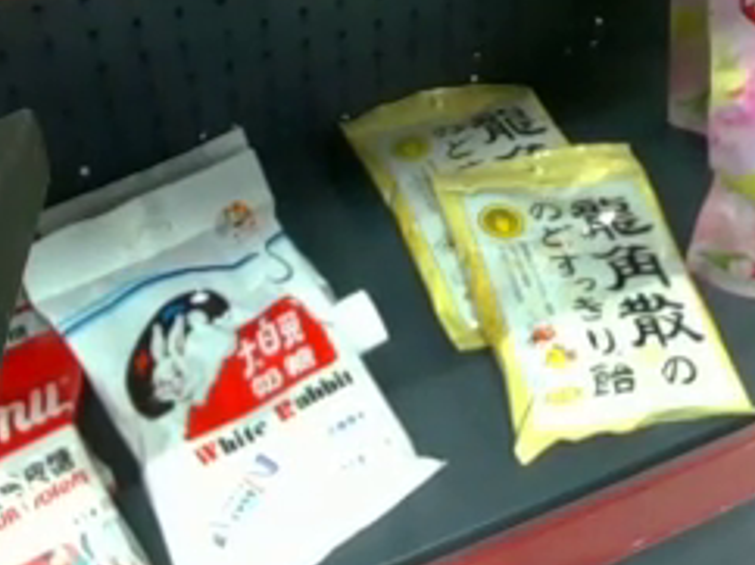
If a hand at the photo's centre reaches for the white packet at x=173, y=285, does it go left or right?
left
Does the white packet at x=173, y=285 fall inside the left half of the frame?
yes
